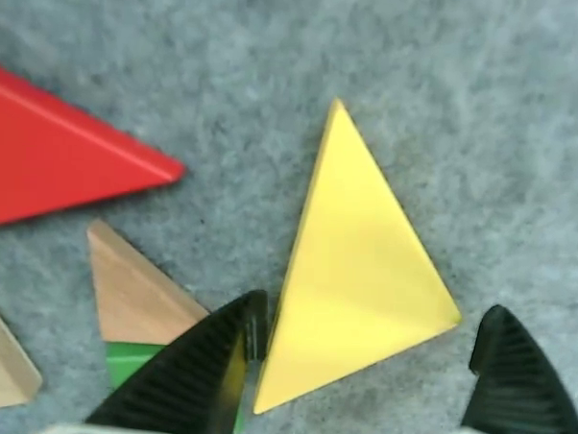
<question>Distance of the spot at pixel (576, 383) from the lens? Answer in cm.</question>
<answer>It's roughly 13.3 cm from the lens.</answer>
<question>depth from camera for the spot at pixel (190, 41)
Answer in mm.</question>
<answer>Roughly 92 mm.</answer>
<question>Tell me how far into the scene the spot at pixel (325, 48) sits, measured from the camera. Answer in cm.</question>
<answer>Roughly 9.2 cm.</answer>
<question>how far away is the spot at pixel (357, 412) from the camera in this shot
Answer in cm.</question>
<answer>About 14.2 cm from the camera.</answer>
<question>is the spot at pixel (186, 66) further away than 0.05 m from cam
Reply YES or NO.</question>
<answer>YES</answer>
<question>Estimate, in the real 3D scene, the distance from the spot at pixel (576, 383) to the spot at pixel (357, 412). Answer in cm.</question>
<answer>I'd say 6.9 cm.</answer>
